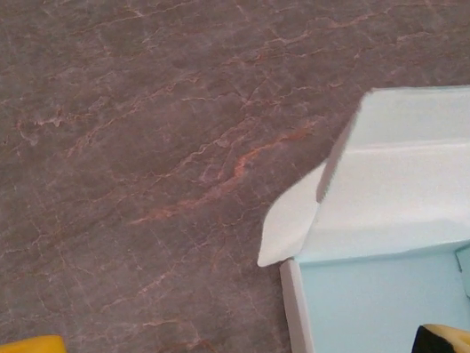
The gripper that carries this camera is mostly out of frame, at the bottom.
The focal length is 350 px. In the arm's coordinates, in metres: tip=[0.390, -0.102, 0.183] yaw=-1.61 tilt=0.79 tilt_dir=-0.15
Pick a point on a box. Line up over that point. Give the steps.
Box: pixel (389, 302)
Going straight down, the gripper lands at: (217, 338)
Gap right in the picture ≈ 0.133 m
Gap up in the picture ≈ 0.024 m
Picture right, in the arm's axes = (cos(yaw), sin(yaw)) = (cos(-1.61), sin(-1.61)) = (-0.039, -0.999)
Picture up, in the arm's axes = (-sin(yaw), cos(yaw)) = (0.999, -0.039)
Move = gap right × picture right + gap up × picture up = 0.133 × (-0.039, -0.999) + 0.024 × (0.999, -0.039) = (0.019, -0.134) m
Goal = tip + move = (0.390, -0.102) + (0.019, -0.134) = (0.409, -0.236) m
Length of the move = √(0.019² + (-0.134)²) = 0.135 m
Already lined up (within 0.02 m)? 0.135 ≥ 0.02, so no
